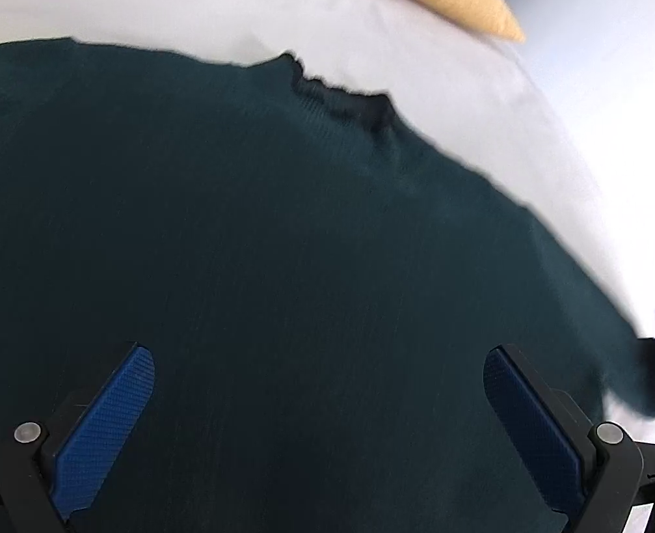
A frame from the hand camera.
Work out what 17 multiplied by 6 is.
17 multiplied by 6 is 102.
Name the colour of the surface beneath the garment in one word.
White
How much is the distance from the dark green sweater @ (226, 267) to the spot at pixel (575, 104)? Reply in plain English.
The distance separating the dark green sweater @ (226, 267) and the spot at pixel (575, 104) is roughly 1.900 meters.
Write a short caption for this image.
Dark sweater spread beneath a robot gripper
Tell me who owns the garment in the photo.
I can't tell who owns it from the photo.
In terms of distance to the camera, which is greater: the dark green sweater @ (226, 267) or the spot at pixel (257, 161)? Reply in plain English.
Of the pair the dark green sweater @ (226, 267) and the spot at pixel (257, 161), the one farther out is the spot at pixel (257, 161).
